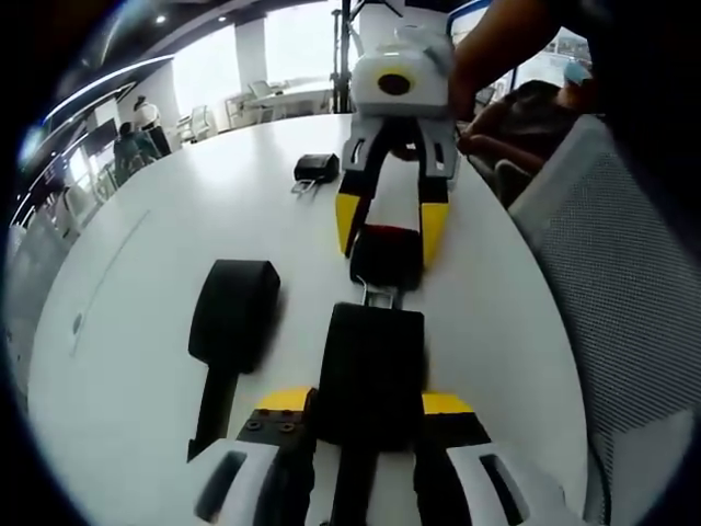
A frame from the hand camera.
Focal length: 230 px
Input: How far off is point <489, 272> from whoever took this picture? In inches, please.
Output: 7.0
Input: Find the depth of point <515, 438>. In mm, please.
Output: 98
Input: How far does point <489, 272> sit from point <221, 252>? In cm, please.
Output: 24.1
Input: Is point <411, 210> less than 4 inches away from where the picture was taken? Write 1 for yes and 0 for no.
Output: 0
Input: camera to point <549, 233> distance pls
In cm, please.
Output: 19.1
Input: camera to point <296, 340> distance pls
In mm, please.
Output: 141
